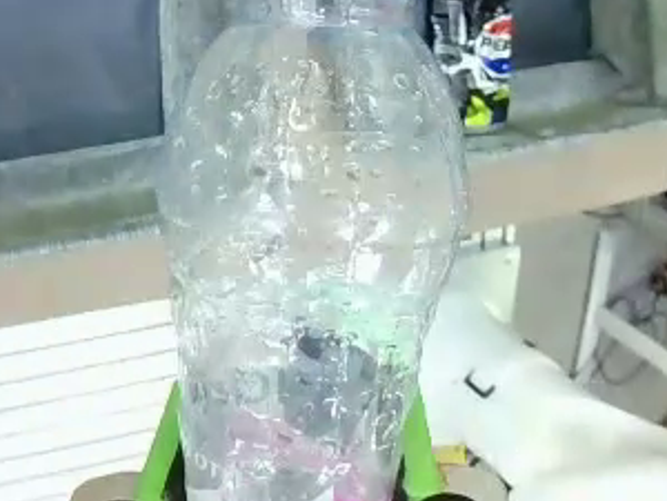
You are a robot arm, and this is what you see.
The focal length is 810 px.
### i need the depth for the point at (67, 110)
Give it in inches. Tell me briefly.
The camera is separated from the point at (67, 110) by 19.1 in.

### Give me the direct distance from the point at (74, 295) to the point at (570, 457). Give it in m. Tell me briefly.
The 3D distance between the point at (74, 295) and the point at (570, 457) comes to 0.421 m.

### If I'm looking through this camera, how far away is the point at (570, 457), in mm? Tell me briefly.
From the viewpoint of this photo, the point at (570, 457) is 648 mm away.

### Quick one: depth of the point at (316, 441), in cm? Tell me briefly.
Measured from the camera, the point at (316, 441) is 11.8 cm away.

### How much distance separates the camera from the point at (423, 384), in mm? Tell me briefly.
Along the camera's viewing axis, the point at (423, 384) is 804 mm out.

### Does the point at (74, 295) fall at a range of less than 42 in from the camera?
Yep.

